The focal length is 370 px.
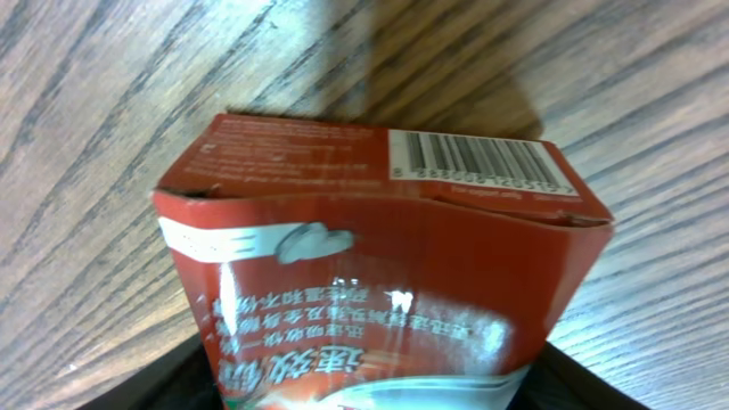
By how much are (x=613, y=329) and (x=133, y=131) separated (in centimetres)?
13.9

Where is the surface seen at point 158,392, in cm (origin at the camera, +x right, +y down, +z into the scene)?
(-3.4, 3.1, 6.1)

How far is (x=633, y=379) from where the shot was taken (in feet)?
0.394

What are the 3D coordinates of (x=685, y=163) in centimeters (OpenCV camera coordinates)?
(7.0, -0.9, 7.9)

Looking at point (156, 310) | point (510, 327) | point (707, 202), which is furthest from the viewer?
point (156, 310)

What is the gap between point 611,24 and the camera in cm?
6.6

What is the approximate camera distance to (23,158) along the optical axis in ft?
0.288

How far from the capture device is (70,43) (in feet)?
0.239

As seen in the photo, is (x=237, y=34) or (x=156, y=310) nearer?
(x=237, y=34)

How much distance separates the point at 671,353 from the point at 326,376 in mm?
112

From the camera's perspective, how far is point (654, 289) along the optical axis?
3.90 inches

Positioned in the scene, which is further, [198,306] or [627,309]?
[627,309]

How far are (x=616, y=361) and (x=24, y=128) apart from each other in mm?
174

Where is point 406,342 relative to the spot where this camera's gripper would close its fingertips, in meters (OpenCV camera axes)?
(0.008, -0.011, -0.032)

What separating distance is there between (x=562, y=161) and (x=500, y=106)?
0.053 feet

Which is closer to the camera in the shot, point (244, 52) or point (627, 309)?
point (244, 52)

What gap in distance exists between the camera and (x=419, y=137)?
0.243ft

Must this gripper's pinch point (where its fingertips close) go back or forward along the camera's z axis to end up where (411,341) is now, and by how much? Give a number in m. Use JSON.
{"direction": "back", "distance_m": 0.032}

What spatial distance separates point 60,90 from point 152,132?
0.77 inches

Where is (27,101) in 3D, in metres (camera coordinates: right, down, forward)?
(-0.073, -0.022, 0.080)

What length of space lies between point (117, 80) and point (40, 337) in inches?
4.14

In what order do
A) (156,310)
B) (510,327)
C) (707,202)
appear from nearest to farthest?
(510,327), (707,202), (156,310)

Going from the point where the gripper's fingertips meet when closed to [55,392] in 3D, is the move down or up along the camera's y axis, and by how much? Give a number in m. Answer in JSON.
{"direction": "down", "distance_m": 0.039}

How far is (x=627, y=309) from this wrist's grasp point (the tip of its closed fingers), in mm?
76

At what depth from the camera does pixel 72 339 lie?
12.5 cm

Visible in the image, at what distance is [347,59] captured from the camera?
7.2 centimetres

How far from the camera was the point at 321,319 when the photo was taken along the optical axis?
0.201 ft
